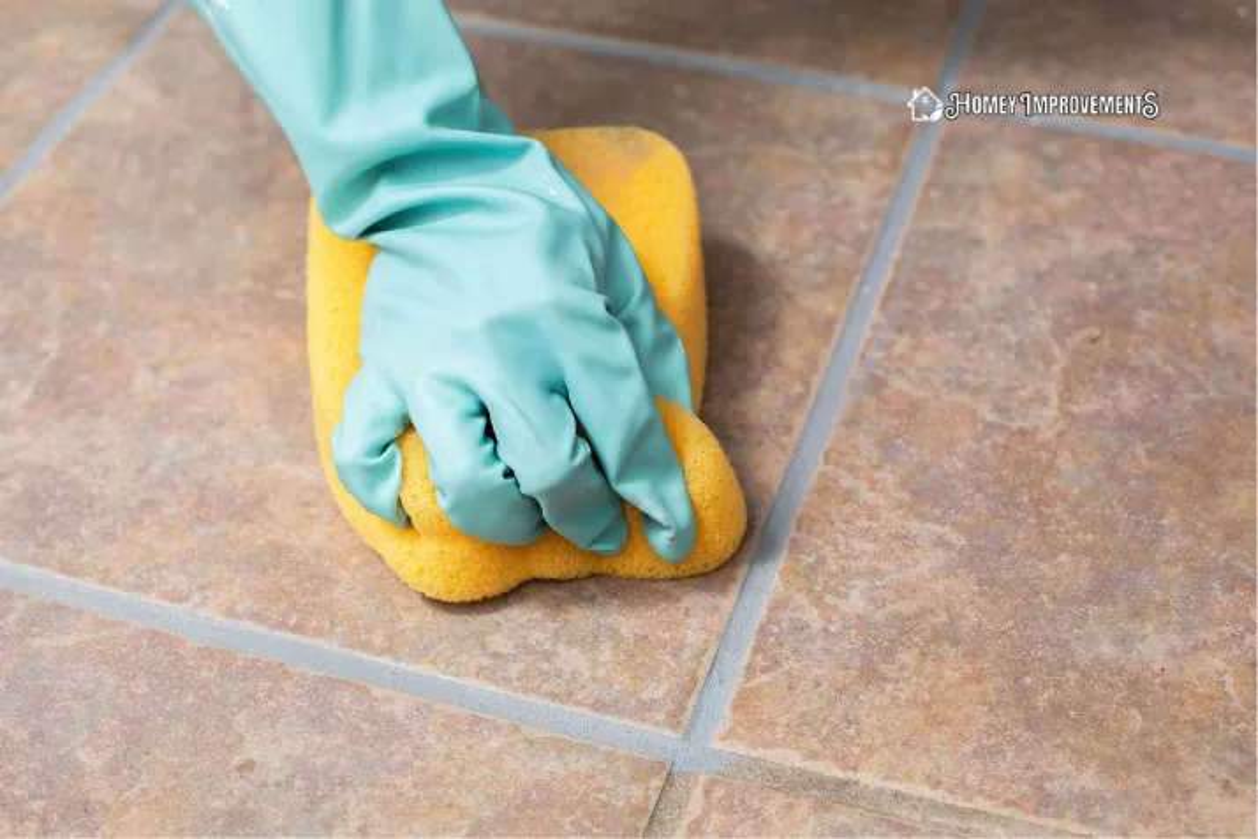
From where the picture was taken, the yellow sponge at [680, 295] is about 30.1 inches away.
